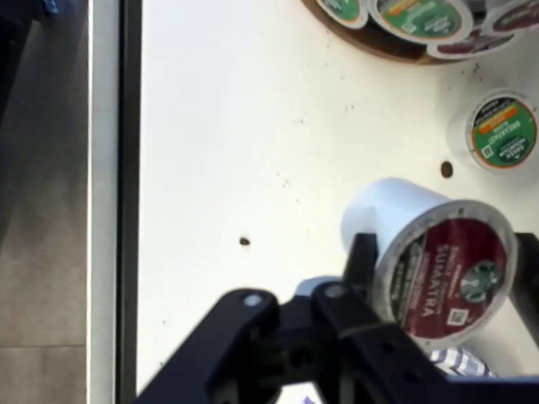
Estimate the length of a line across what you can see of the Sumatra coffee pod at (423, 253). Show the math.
Physical size ≈ 6.1 cm
Opposite edges: (352, 202), (499, 307)
Size in the image = √((499 - 352)² + (307 - 202)²) = 181 px
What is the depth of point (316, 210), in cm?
31.9
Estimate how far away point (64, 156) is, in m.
1.080
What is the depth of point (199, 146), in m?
0.305
